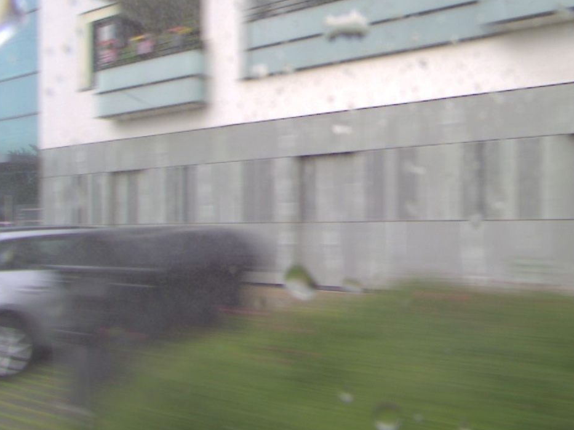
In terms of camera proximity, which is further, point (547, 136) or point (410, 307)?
point (547, 136)

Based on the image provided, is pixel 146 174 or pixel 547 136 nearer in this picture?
pixel 547 136

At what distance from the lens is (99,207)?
52.0 ft

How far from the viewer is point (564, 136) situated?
8789 mm

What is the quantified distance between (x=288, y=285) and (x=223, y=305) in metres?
7.71

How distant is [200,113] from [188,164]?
112 centimetres

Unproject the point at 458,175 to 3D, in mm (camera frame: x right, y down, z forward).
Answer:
(2861, -632, 9836)

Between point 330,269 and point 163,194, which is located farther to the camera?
point 163,194

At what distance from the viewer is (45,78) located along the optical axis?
17410 millimetres

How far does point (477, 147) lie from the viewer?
31.6 feet

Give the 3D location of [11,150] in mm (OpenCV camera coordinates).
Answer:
(-8012, -1824, 18861)

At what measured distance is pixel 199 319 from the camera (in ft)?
13.9

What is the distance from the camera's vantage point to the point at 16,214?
60.9 ft

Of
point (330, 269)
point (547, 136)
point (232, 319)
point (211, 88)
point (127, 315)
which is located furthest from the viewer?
point (211, 88)

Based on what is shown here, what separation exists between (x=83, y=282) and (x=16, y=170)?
15891mm

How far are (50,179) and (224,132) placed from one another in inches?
256

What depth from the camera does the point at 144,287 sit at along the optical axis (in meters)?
3.84

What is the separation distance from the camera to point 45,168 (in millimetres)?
17345

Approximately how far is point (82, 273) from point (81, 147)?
512 inches

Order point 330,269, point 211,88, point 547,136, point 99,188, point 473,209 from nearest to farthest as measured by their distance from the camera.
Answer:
point 547,136 → point 473,209 → point 330,269 → point 211,88 → point 99,188

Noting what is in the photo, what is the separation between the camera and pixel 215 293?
4.36m

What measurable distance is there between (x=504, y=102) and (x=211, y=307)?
6.84 m

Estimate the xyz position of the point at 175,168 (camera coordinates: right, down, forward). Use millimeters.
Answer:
(-2470, -1023, 14092)
